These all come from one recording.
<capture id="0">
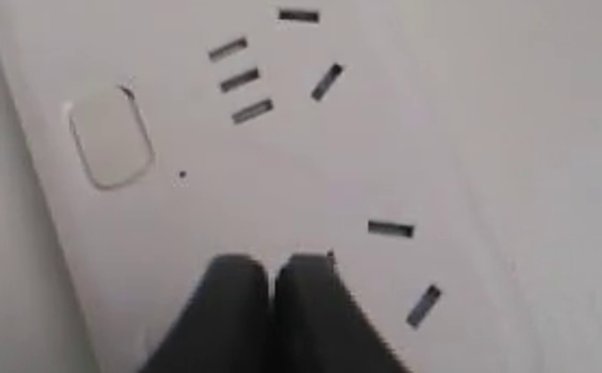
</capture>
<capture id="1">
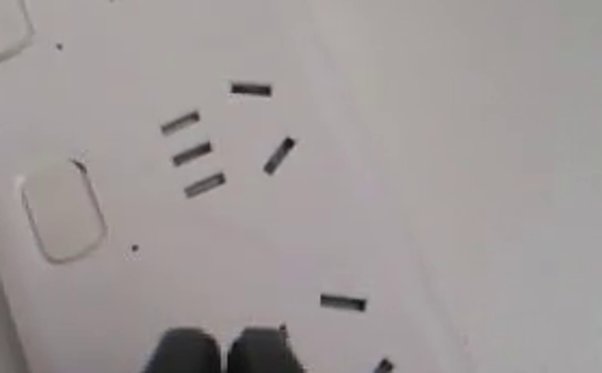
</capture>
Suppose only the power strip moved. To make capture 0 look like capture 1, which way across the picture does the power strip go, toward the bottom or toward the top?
Toward the bottom

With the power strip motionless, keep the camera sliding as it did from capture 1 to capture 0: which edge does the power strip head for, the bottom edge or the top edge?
The top edge

